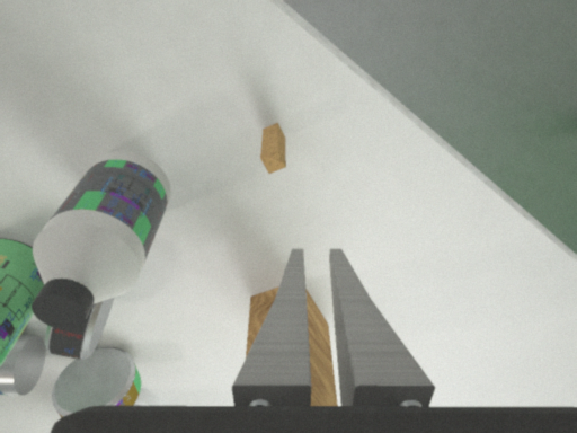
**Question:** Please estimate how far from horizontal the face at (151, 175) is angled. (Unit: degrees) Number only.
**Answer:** 90

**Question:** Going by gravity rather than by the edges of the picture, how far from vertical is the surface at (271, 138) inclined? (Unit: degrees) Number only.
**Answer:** 0

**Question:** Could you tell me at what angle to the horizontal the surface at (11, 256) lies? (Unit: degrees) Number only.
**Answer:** 90

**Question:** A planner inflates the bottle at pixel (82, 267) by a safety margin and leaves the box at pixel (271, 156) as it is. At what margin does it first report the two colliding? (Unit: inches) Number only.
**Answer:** 3.6

